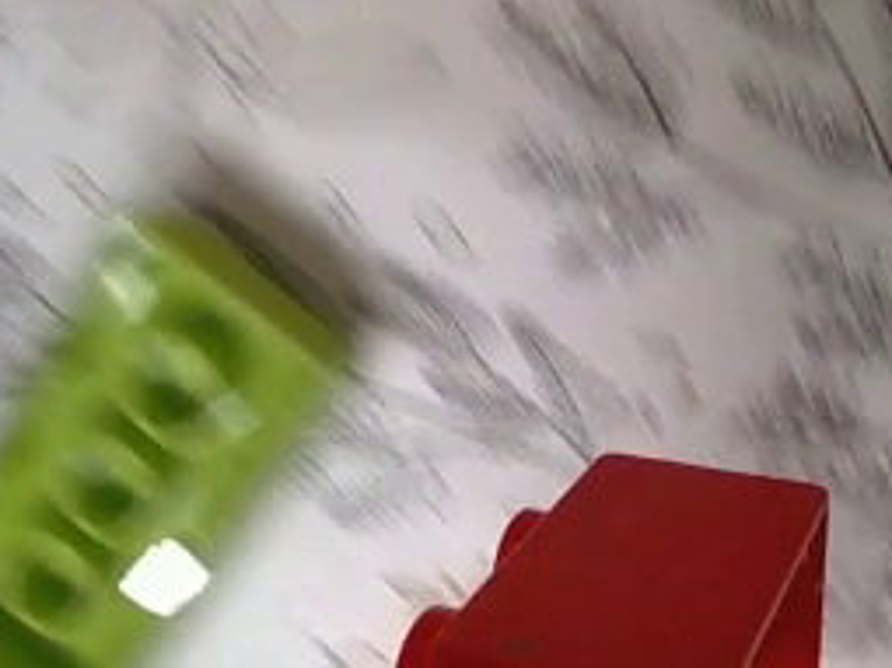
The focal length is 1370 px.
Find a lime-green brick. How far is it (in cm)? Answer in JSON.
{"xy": [190, 372], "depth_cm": 16.3}
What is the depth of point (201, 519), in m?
0.169
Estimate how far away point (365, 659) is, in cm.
17.5
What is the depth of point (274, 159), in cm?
16.6
